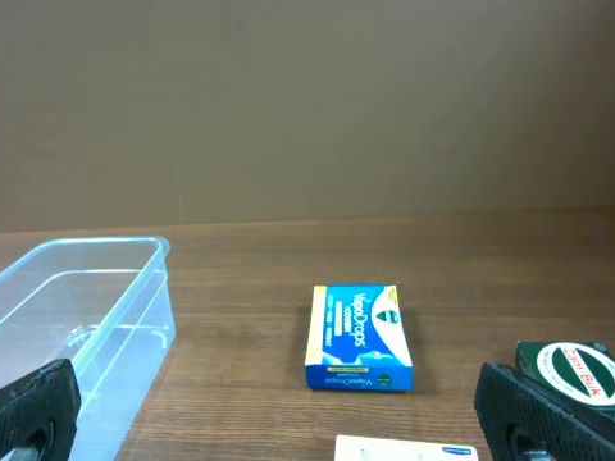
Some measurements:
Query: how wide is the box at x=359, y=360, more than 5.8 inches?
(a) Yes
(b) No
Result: b
